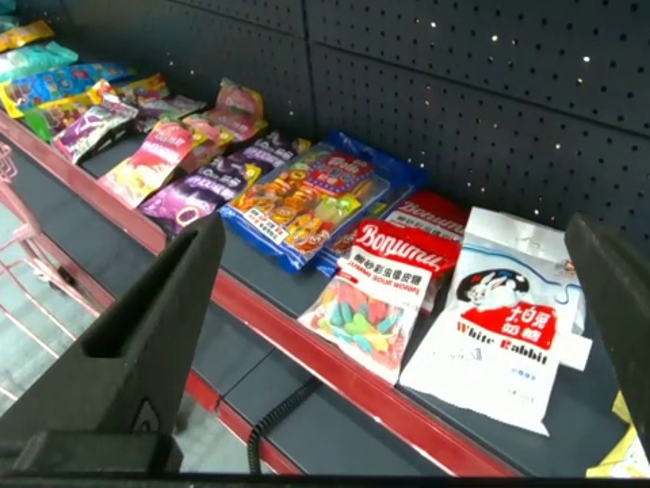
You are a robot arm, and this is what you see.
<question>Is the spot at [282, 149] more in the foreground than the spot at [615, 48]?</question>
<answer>no</answer>
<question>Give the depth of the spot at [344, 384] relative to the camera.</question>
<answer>about 46.5 cm</answer>
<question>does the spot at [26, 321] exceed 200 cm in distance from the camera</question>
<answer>no</answer>
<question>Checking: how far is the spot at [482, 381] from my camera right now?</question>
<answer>about 40.4 cm</answer>
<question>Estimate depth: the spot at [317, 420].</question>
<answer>about 82.1 cm</answer>
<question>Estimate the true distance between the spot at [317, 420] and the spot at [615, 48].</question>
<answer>about 72.1 cm</answer>
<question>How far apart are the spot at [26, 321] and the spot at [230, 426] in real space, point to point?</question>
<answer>about 63.3 cm</answer>
